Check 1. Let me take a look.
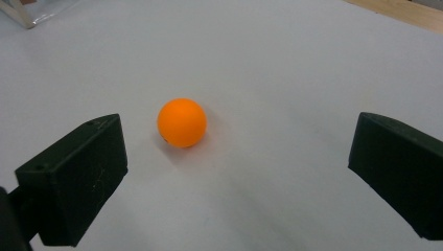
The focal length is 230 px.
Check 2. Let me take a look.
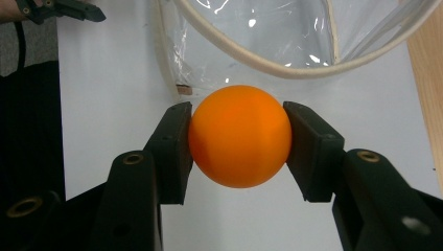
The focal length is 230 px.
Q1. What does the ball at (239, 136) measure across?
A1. 4.3 centimeters

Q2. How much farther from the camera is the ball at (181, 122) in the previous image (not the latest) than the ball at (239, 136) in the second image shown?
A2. 8.6 centimeters

